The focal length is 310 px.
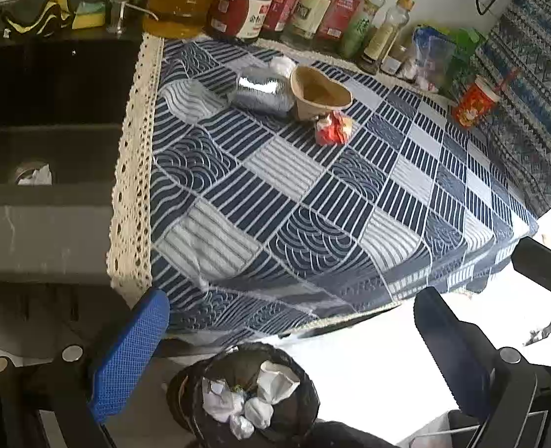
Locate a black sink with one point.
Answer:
[15, 123]

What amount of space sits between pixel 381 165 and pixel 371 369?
106.0 centimetres

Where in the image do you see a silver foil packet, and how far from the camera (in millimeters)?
(261,93), 346 millimeters

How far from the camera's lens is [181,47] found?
16.23 inches

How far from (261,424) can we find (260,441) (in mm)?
40

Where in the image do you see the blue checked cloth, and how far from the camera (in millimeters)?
(322, 192), 348 millimeters

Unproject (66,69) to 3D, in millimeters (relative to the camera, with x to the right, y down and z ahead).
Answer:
(-371, -258, 389)

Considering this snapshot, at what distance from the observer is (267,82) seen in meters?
0.345

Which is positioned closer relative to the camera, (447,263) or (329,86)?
(329,86)

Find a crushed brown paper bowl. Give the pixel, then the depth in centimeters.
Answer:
(318, 98), 37.1 centimeters

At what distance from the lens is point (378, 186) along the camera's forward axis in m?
0.392

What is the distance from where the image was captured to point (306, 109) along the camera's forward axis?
13.76 inches

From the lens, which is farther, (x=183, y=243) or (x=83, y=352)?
(x=183, y=243)

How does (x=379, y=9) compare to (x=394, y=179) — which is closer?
(x=394, y=179)

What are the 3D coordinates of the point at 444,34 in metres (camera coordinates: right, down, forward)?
(0.435, -0.489, 0.593)

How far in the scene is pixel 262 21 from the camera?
1.510 ft

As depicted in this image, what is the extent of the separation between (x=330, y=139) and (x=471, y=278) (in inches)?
24.63

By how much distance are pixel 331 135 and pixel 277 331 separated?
0.340 meters

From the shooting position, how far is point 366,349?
1211 millimetres

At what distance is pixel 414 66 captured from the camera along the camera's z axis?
0.641 metres

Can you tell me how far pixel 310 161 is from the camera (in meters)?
0.370

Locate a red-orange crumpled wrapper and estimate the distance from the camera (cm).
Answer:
[333, 128], 36.4 cm

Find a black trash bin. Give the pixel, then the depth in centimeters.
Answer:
(250,408), 54.8 centimeters
